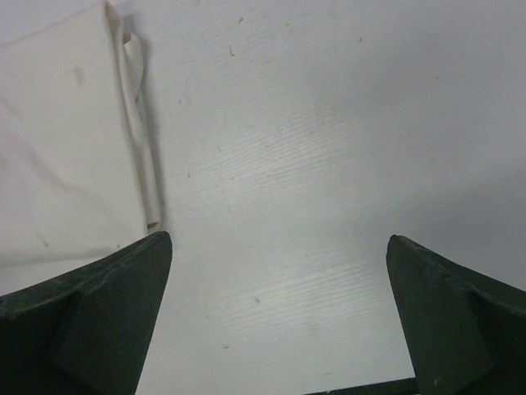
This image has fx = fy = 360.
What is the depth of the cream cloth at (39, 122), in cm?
36.5
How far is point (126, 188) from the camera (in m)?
0.342
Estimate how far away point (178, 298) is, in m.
0.338
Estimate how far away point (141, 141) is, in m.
0.337
